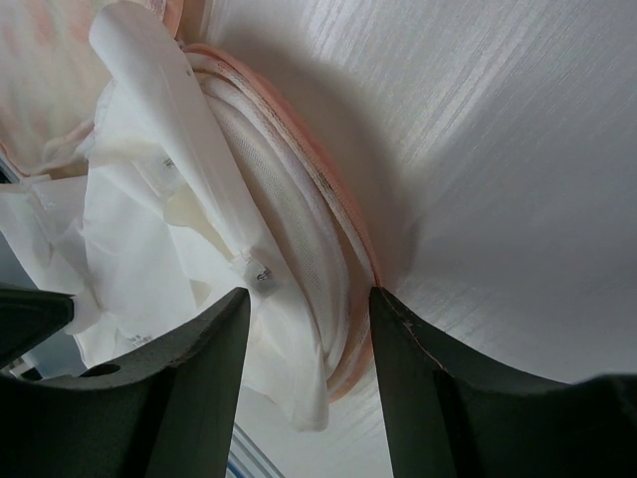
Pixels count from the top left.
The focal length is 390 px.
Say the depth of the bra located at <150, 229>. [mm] 182
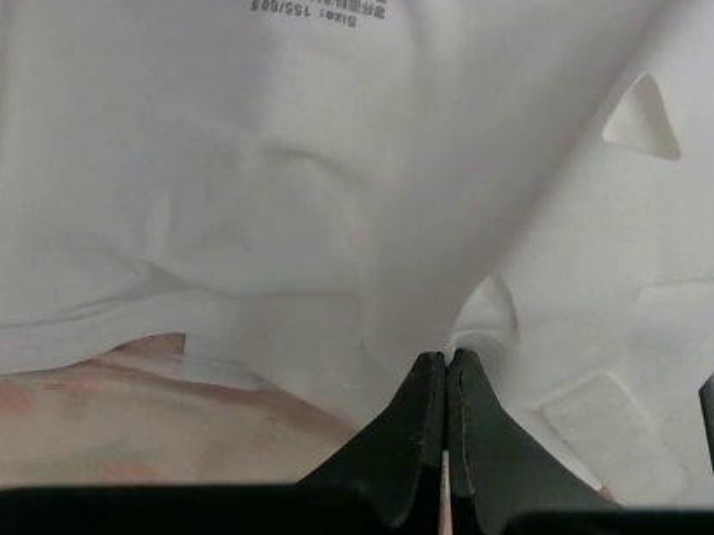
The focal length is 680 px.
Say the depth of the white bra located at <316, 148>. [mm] 178
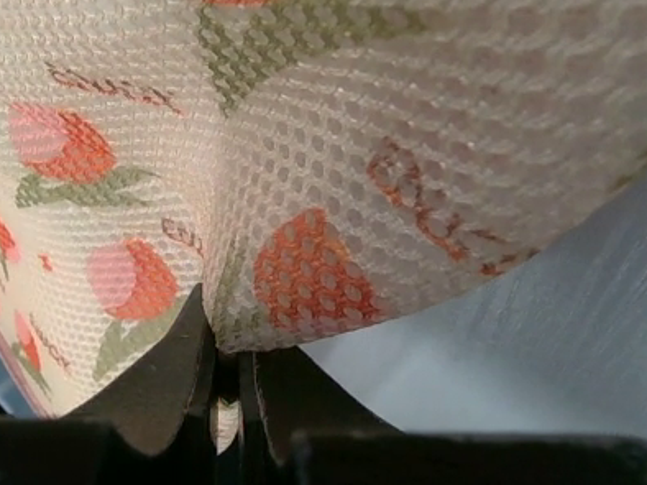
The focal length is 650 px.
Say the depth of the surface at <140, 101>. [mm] 125
